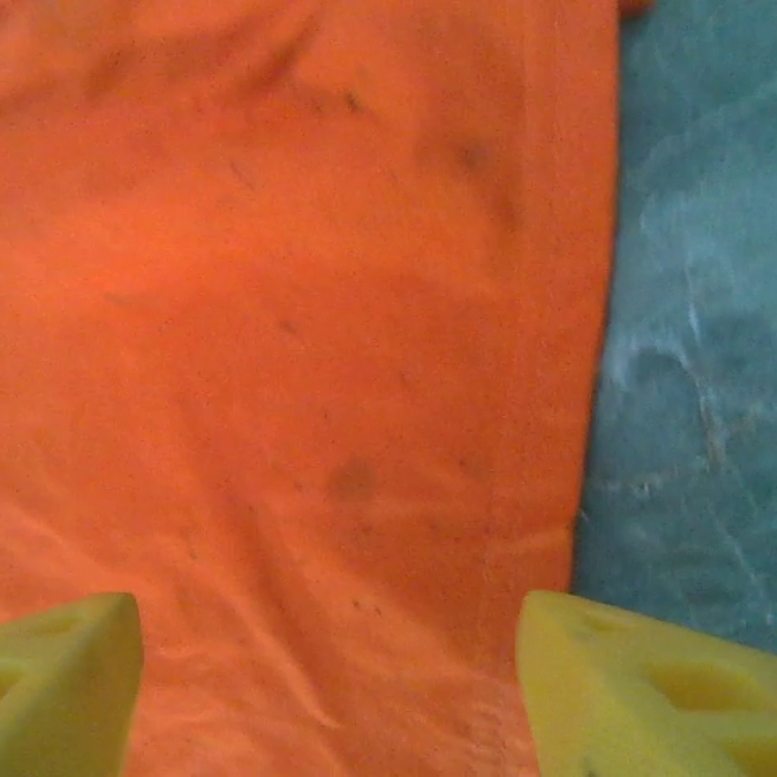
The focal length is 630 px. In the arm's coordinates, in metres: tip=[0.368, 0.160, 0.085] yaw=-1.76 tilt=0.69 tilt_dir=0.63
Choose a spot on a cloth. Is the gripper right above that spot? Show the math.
Cloth: pixel (203, 306)
Going straight down, the gripper lands at: (477, 528)
Error right in the image: about -0.083 m
Error up in the image: about 0.058 m
Image right, in the arm's axes = (cos(yaw), sin(yaw)) = (cos(-1.76), sin(-1.76)) = (-0.188, -0.982)
Image up, in the arm's axes = (-sin(yaw), cos(yaw)) = (0.982, -0.188)
Move = error right * image right + error up * image up = -0.083 * (-0.188, -0.982) + 0.058 * (0.982, -0.188) = (0.073, 0.071) m
Target = tip + move = (0.368, 0.160) + (0.073, 0.071) = (0.441, 0.231) m
Length of the move = sqrt(0.073^2 + 0.071^2) = 0.102 m
Lined up (within 0.02 m)? 0.102 >= 0.02, so no
